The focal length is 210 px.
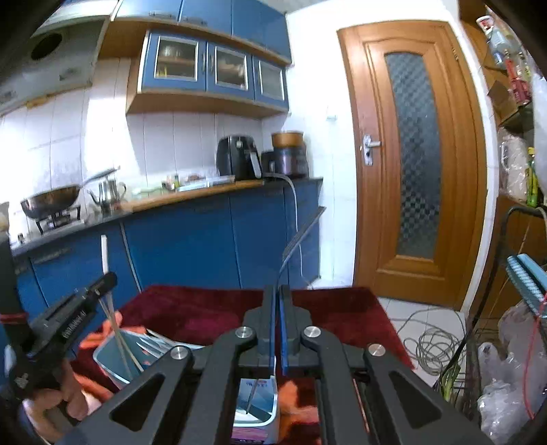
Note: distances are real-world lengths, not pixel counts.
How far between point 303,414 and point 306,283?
4.424ft

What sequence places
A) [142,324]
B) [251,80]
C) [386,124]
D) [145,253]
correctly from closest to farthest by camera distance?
[142,324], [145,253], [386,124], [251,80]

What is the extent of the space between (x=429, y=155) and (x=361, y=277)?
89.9 centimetres

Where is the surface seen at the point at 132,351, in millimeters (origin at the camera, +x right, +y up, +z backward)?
(-177, -142, -188)

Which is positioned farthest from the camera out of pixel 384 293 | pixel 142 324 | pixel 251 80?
pixel 384 293

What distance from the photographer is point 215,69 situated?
2.806 feet

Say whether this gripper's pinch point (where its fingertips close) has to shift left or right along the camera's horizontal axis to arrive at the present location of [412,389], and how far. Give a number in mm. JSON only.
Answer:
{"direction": "right", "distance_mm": 45}

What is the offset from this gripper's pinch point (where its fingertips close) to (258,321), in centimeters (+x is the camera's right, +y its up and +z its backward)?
(-0.8, -0.2, 3.9)

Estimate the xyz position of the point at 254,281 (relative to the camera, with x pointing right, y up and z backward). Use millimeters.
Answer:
(-102, -229, -1078)

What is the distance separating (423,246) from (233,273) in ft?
3.612

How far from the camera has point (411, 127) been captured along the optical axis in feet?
2.856

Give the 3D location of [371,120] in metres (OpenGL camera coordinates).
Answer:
(0.561, 0.676, -0.983)

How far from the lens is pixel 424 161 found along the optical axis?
89.8 cm

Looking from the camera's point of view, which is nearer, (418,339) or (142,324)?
(142,324)

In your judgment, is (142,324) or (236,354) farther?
(142,324)

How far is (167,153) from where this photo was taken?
3.491 feet

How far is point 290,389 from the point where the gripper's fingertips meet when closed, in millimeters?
178

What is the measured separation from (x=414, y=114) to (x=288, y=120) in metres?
0.922

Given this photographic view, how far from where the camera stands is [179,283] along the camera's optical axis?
2.464 feet

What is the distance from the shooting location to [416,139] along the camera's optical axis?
0.879 m

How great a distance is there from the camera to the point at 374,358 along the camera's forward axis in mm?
61

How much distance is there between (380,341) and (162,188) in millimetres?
1120

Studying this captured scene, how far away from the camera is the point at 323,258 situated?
1.589 meters

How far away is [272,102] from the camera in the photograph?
122.7cm

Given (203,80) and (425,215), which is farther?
(425,215)

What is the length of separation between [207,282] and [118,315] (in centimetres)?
50.8

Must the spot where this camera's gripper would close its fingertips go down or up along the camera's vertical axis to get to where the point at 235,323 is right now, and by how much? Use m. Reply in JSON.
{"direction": "down", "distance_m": 0.118}
